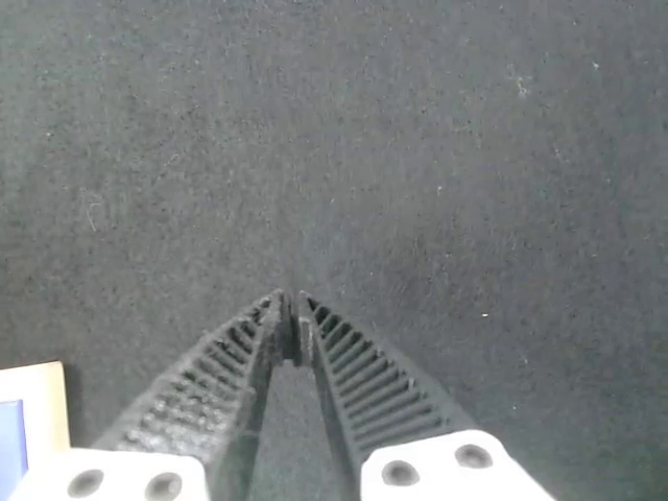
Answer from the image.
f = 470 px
How far away does the point at (182, 336) sit from the point where this was shot in centimetres? No need to be exact. Answer: 17
Please tell me the depth of the point at (438, 266) as seen from the camera. [centimetres] No need to be exact. Answer: 17
Tell me how far into the scene the point at (296, 388) sits, measured from the camera. [centimetres] No need to be exact. Answer: 16
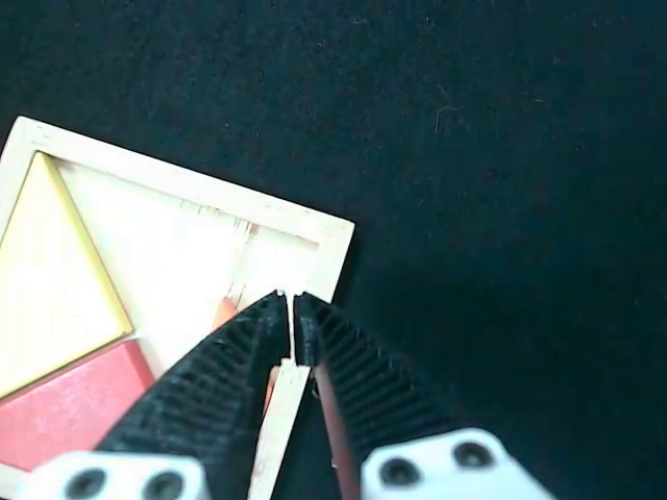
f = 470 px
How far away does the point at (604, 186) sit from the point where this was shot in centimetres? No need to be exact. Answer: 17
Please tell me the depth of the point at (526, 322) as seen from the camera. [centimetres] No need to be exact. Answer: 16
Tell me how far into the scene the point at (379, 435) sits, measured from the camera. [centimetres] No need to be exact. Answer: 8
